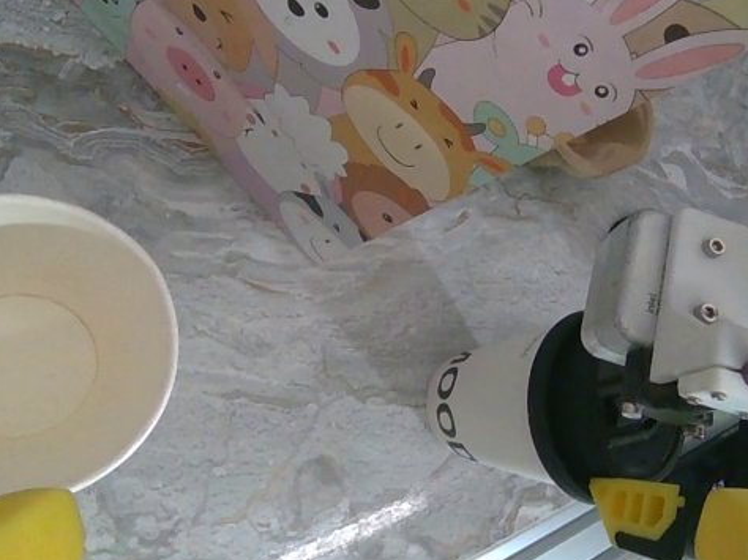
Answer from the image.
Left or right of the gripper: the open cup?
Left, judging by the image.
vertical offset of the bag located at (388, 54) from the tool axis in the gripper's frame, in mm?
Move the gripper 55 millimeters up.
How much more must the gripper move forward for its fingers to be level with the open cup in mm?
About 154 millimeters.
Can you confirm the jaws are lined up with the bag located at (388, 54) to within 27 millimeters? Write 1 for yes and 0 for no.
0
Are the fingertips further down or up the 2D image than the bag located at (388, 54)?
In the 2D image, the fingertips appear further down.
